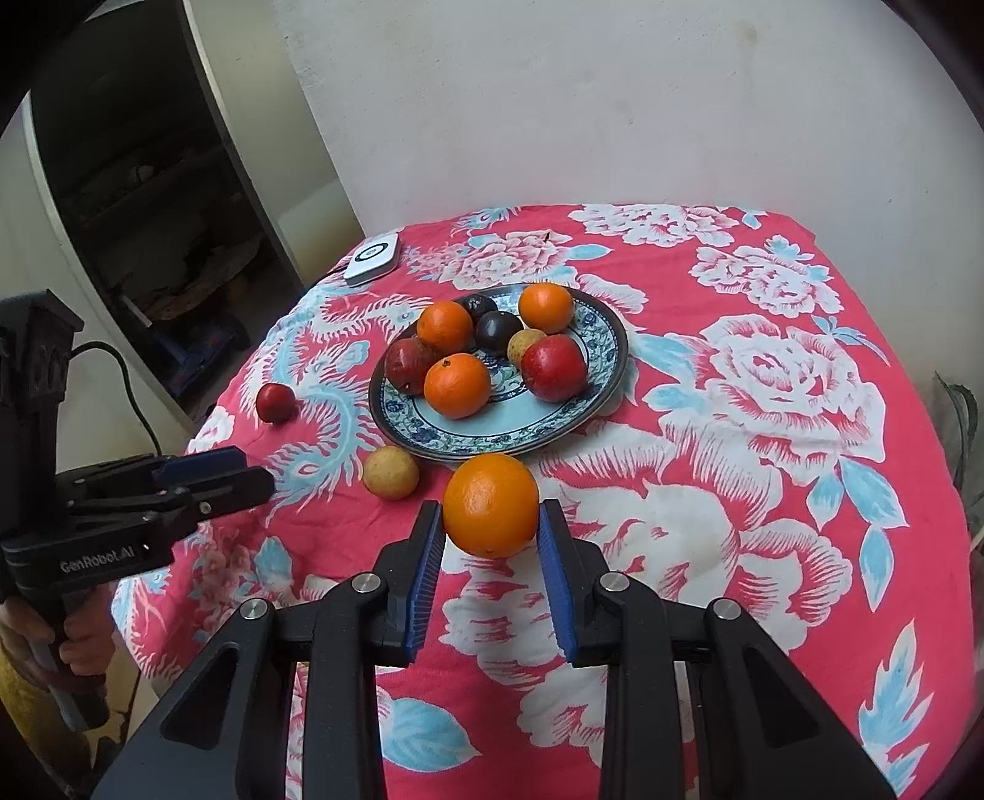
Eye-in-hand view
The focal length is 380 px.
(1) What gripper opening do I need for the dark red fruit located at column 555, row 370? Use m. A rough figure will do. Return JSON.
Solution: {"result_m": 0.03}
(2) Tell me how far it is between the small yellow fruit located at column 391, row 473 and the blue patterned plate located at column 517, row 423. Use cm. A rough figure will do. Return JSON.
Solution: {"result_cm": 6}
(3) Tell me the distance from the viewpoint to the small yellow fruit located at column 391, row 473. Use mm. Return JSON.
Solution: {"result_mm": 163}
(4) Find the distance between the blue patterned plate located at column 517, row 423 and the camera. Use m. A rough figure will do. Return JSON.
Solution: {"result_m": 0.18}
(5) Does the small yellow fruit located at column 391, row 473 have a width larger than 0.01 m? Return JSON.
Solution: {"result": true}
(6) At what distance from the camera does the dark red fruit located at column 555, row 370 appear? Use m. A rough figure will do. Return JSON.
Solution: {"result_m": 0.17}
